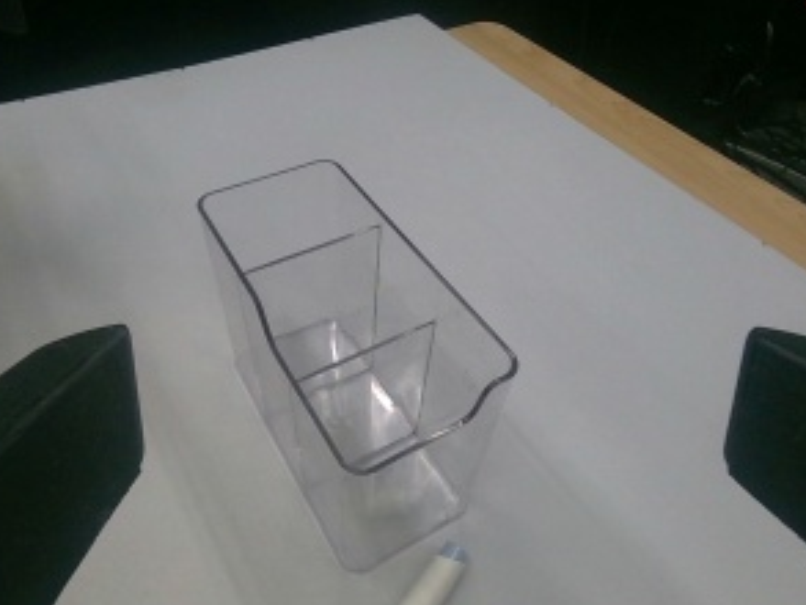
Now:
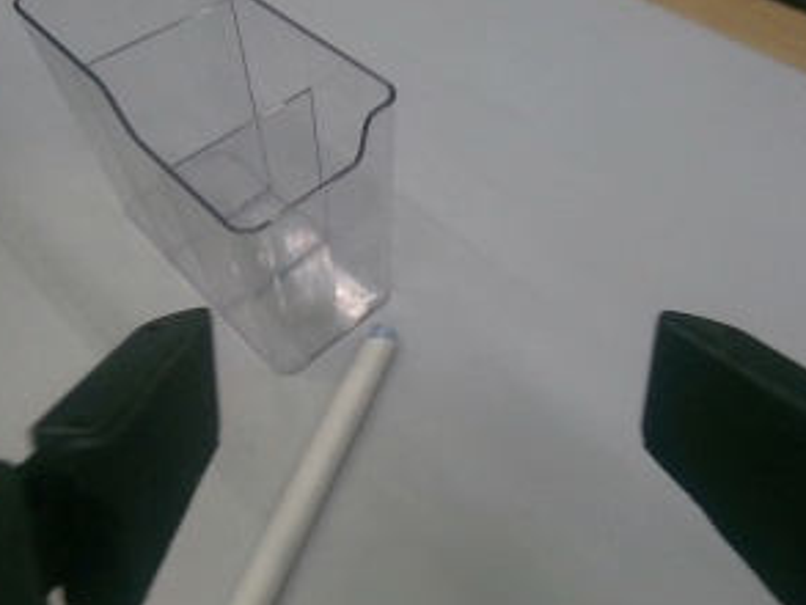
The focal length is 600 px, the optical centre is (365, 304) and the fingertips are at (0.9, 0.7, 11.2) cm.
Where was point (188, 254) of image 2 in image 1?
[284, 421]
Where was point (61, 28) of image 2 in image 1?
[231, 233]
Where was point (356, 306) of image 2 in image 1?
[433, 517]
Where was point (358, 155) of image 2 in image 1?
[471, 413]
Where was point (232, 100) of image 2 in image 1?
[357, 293]
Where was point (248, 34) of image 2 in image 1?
[387, 258]
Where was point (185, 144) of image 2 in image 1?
[308, 311]
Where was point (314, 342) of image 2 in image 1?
[387, 546]
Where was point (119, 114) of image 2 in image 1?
[265, 325]
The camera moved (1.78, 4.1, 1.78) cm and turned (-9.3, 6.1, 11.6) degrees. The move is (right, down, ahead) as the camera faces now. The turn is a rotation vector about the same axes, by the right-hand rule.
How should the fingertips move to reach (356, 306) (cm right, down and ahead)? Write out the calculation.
Match in image 1: (433, 517)
Lens distortion: small
With the camera's turn undone = (433, 517) rotated by (9.3, -6.1, -11.6) degrees = (397, 401)
Shift in y = 401 - 306 = 95 px
Pixels from centre = 401 - 304 = 97 px
Depth = (focal length * move down - pixels from centre * move ahead) / shift = (600 * 4.1 - 97 * 1.78) / 95 = (2460 - 172.66) / 95 = 2287.34 / 95 = 24.1 cm
Right of the camera = (x - centre x) * depth / focal length = (356 - 365) * 24.1 / 600 = -0.4 cm
Down from the camera = (y - centre y) * depth / focal length = (306 - 304) * 24.1 / 600 = 0.1 cm
Offset = (right, down, depth) - fingertips = (-0.4, 0.1, 24.1) - (0.9, 0.7, 11.2) = (-1.3, -0.6, 12.9) cm
Would closing now pinch that exact spot? no
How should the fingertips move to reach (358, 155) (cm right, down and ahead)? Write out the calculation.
Match in image 1: (471, 413)
Lens distortion: small
With the camera's turn undone = (471, 413) rotated by (9.3, -6.1, -11.6) degrees = (415, 298)
Shift in y = 298 - 155 = 143 px
Pixels from centre = 298 - 304 = -6 px
Depth = (focal length * move down - pixels from centre * move ahead) / shift = (600 * 4.1 - (-6) * 1.78) / 143 = (2460 - (-10.68)) / 143 = 2470.68 / 143 = 17.3 cm
Right of the camera = (x - centre x) * depth / focal length = (358 - 365) * 17.3 / 600 = -0.2 cm
Down from the camera = (y - centre y) * depth / focal length = (155 - 304) * 17.3 / 600 = -4.3 cm
Offset = (right, down, depth) - fingertips = (-0.2, -4.3, 17.3) - (0.9, 0.7, 11.2) = (-1.1, -5.0, 6.1) cm
Would closing now pinch that exact spot? no
